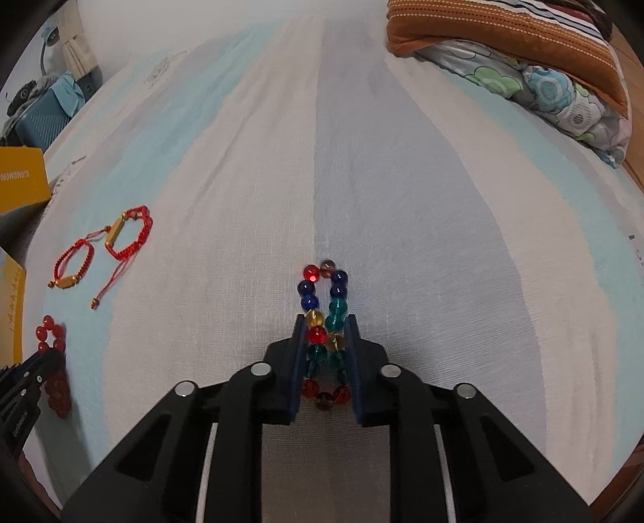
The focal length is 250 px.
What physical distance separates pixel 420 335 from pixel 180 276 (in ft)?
0.509

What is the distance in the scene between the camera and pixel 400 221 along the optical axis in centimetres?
16.8

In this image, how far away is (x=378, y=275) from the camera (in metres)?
0.147

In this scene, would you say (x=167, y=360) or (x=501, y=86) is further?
(x=501, y=86)

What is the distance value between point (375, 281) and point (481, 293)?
0.242 feet

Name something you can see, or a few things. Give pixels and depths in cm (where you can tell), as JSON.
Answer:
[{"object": "multicoloured bead bracelet", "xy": [324, 290]}, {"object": "striped bedsheet", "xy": [403, 201], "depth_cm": 17.8}, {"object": "teal bag", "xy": [36, 121]}]

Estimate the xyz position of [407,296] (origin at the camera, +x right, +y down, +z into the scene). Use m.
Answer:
(0.046, 0.020, 0.140)

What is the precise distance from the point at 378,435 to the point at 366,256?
104 mm

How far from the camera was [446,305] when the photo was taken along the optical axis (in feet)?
0.448

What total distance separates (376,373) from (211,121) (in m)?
0.338

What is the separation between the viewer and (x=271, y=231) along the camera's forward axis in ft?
0.533

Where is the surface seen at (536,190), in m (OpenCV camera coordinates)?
(0.235, -0.081, 0.198)

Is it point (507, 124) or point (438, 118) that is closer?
point (438, 118)

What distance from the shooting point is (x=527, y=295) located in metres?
0.138

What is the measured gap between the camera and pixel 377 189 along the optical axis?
7.26 inches

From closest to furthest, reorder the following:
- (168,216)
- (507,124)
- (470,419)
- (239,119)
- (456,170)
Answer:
(470,419), (168,216), (456,170), (239,119), (507,124)

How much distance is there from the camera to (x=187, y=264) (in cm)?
14.9

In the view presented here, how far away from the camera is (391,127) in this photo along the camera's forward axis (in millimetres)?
241
